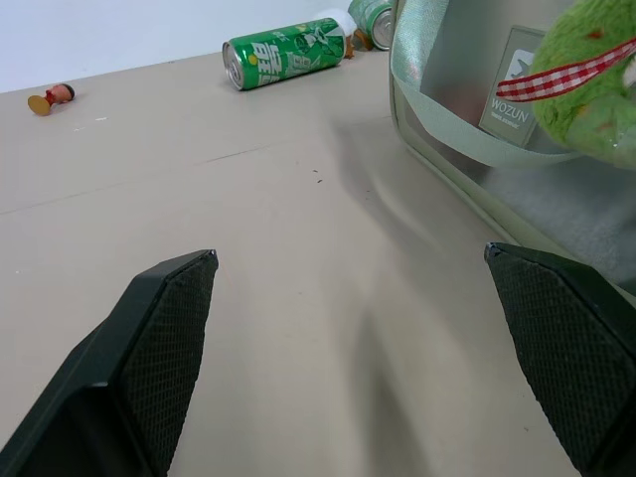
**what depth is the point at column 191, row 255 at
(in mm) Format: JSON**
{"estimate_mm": 96}

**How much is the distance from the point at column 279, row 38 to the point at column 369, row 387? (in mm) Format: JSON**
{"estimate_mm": 407}

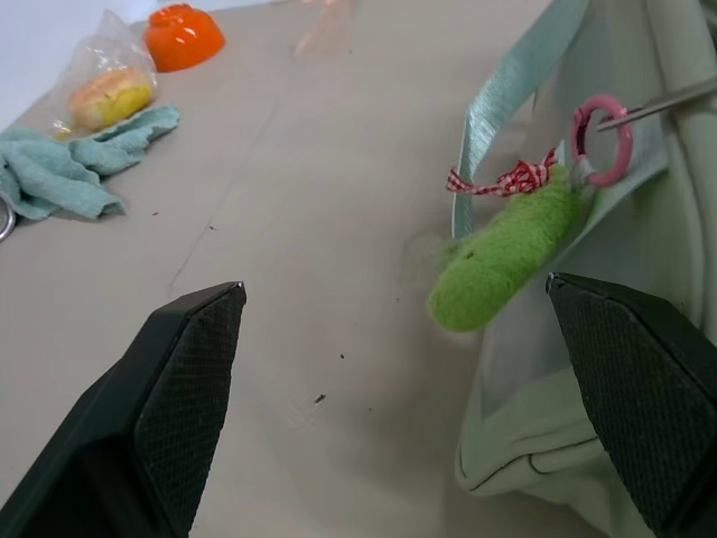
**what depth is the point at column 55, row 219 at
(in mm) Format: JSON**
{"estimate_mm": 389}

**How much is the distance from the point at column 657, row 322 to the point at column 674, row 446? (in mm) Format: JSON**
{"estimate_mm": 19}

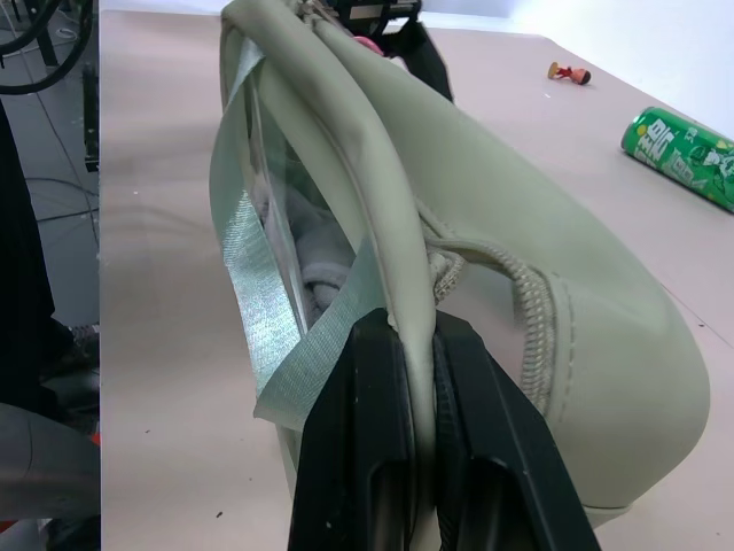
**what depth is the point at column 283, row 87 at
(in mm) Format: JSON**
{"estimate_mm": 125}

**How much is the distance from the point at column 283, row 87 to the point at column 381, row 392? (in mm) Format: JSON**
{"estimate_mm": 94}

